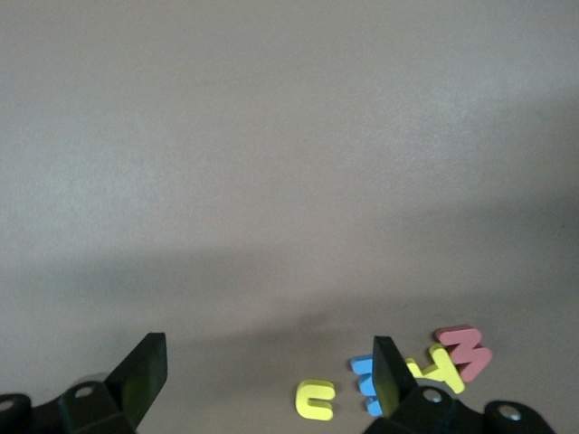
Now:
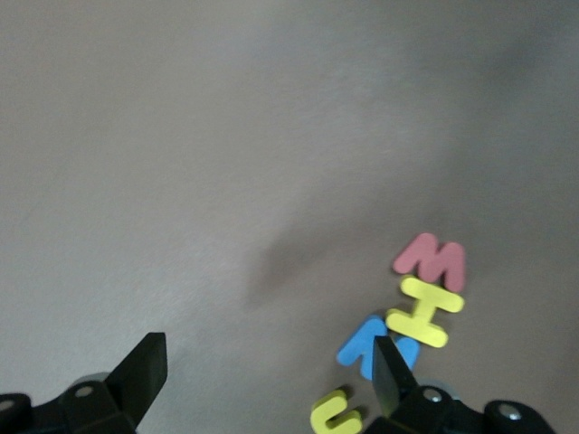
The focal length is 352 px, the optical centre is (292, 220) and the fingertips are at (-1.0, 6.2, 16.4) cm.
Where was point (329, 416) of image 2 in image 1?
[314, 396]
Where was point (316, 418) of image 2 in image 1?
[302, 391]
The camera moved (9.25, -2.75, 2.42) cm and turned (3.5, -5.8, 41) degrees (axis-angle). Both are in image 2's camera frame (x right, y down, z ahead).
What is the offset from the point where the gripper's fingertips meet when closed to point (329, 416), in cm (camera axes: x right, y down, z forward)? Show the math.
In image 1: (314, 396)
Lens distortion: small
Corrected for the turn = (314, 396) rotated by (-3.5, 5.8, -41) degrees = (473, 353)
Shift in x = 473 - 329 = 144 px
Pixels from centre = 473 - 292 = 181 px
Depth = (focal length * move right - pixels from centre * move ahead) / shift = (352 * 9.25 - 181 * 2.42) / 144 = (3256 - 438.02) / 144 = 2817.98 / 144 = 19.6 cm
Right of the camera = (x - centre x) * depth / focal length = (329 - 292) * 19.6 / 352 = 2.1 cm
Down from the camera = (y - centre y) * depth / focal length = (416 - 220) * 19.6 / 352 = 10.9 cm
From the fingertips = (right, down, depth) - fingertips = (2.1, 10.9, 19.6) - (-1.0, 6.2, 16.4) = (3.1, 4.7, 3.2) cm
Between the fingers? no
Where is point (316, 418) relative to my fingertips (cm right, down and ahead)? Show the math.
In image 1: (302, 391)
Lens distortion: small
Corrected for the turn = (302, 391) rotated by (-3.5, 5.8, -41) degrees = (460, 357)
Shift in x = 460 - 316 = 144 px
Pixels from centre = 460 - 292 = 168 px
Depth = (focal length * move right - pixels from centre * move ahead) / shift = (352 * 9.25 - 168 * 2.42) / 144 = (3256 - 406.56) / 144 = 2849.44 / 144 = 19.8 cm
Right of the camera = (x - centre x) * depth / focal length = (316 - 292) * 19.8 / 352 = 1.4 cm
Down from the camera = (y - centre y) * depth / focal length = (418 - 220) * 19.8 / 352 = 11.1 cm
From the fingertips = (right, down, depth) - fingertips = (1.4, 11.1, 19.8) - (-1.0, 6.2, 16.4) = (2.4, 4.9, 3.4) cm
Between the fingers? no
